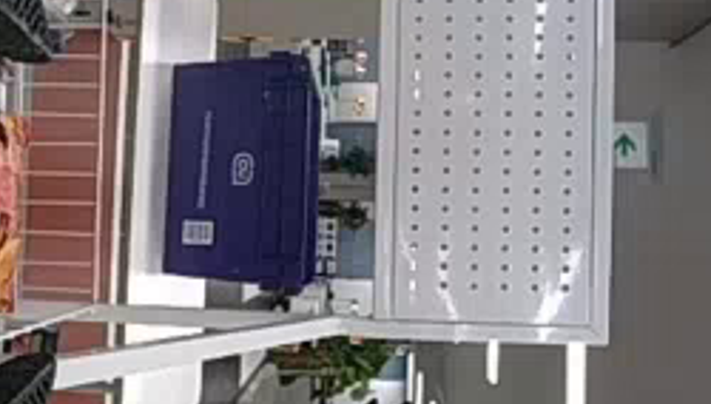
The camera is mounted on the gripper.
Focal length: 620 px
Question: Estimate the distance from the camera to pixel (1, 237). Measure in metres. Digits only.
Answer: 0.43

Question: does the camera sit more than 1 m from pixel (285, 75)
(Y/N)
Answer: Y

Question: More than 2 m between the camera and pixel (675, 214)? (Y/N)
Answer: Y

Question: Is pixel (487, 44) out past 0.9 m from the camera? (Y/N)
Answer: N

Question: How far does pixel (652, 4) lie from the point of view of this shot? Measure in metres. Digits only.
Answer: 2.57

